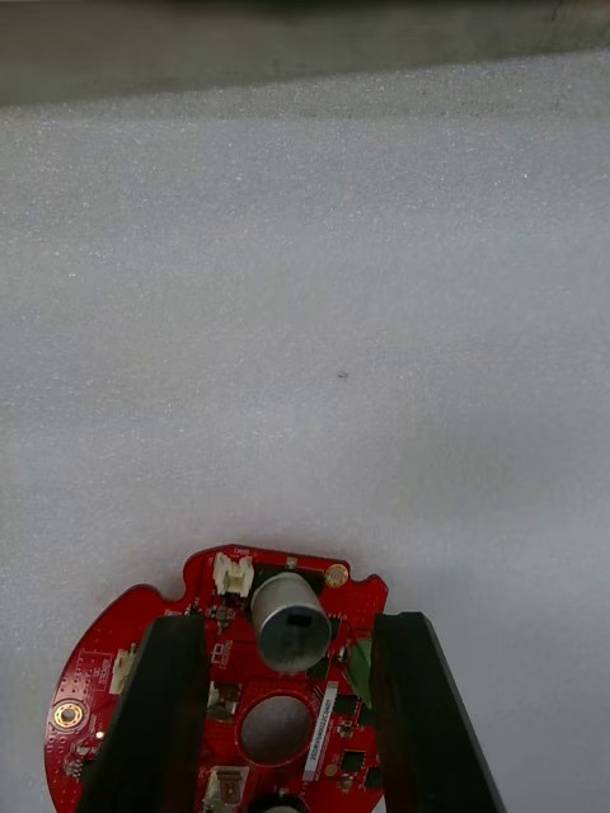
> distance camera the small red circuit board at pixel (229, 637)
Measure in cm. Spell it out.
Twelve centimetres
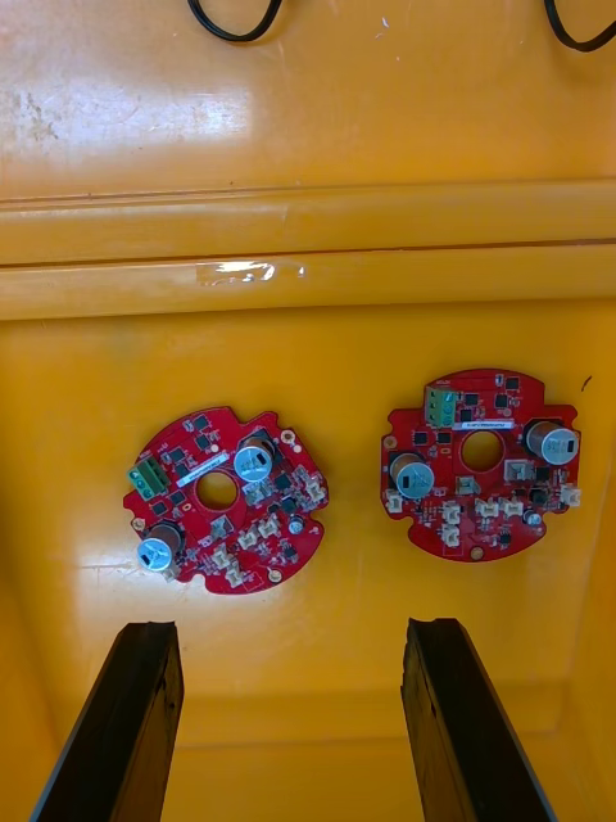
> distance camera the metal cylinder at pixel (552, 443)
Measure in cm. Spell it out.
Twenty-one centimetres
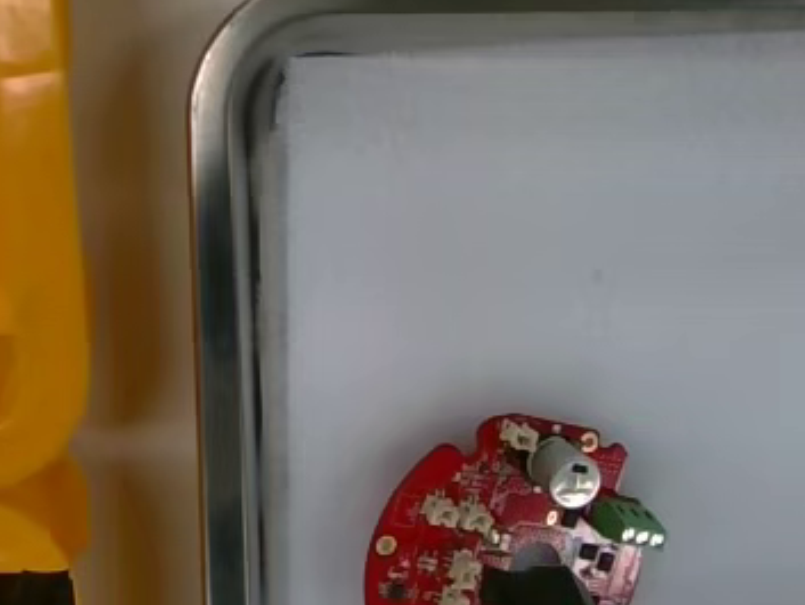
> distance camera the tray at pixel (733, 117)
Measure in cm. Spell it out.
Twenty-eight centimetres
